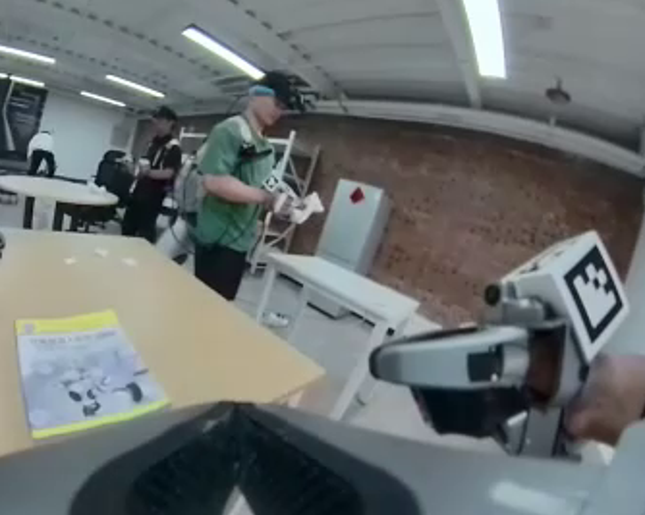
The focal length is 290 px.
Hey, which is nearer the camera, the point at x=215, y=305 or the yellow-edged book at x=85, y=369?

The yellow-edged book at x=85, y=369.

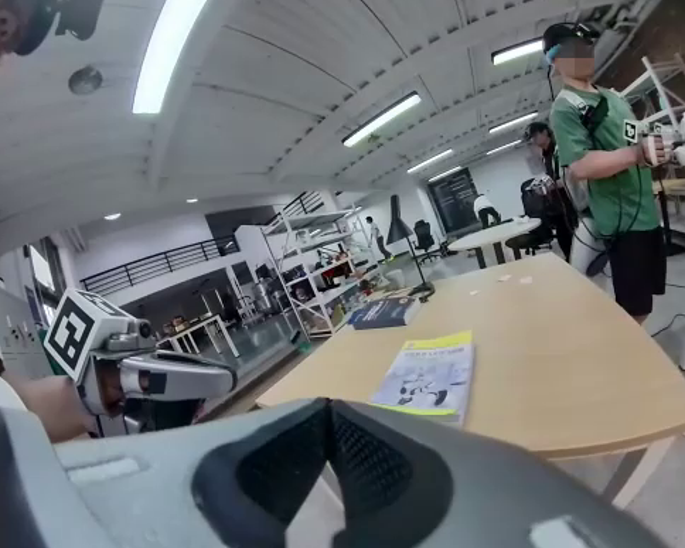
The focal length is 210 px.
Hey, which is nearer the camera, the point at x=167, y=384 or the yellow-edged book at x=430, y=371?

The point at x=167, y=384.

